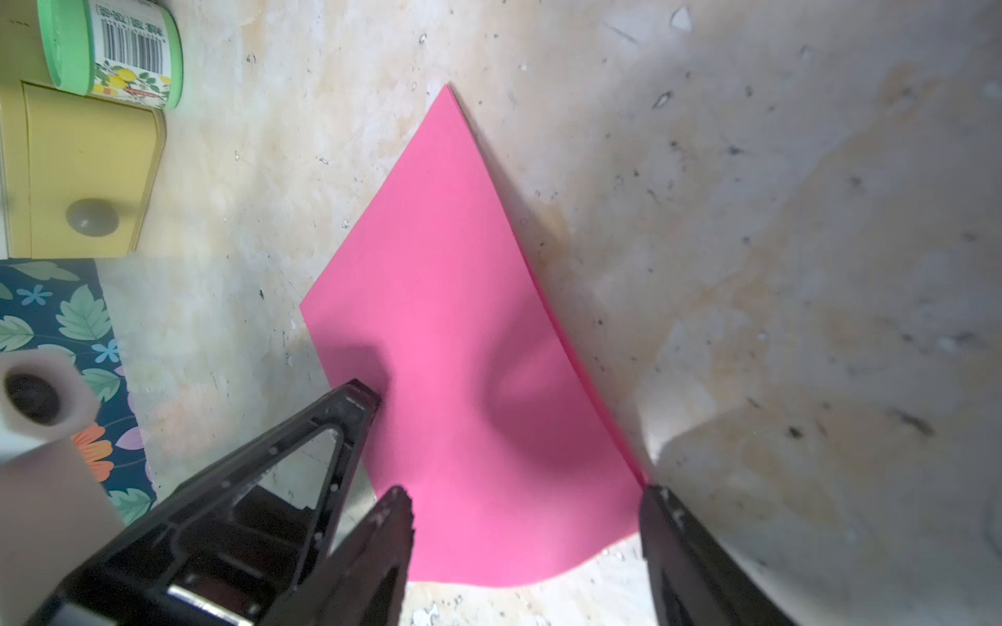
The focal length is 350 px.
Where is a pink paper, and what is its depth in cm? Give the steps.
Position in the image: (426, 311)
Edges: (368, 207), (549, 577)
Size in the image = √((549 - 368)² + (577 - 207)²) = 412 px
True size ≈ 15.3 cm
Depth = focal length × true size / size in the image = 350 × 15.3 / 412 = 13.0 cm
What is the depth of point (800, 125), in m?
0.074
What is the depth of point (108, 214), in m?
0.301
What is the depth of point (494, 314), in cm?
12.3
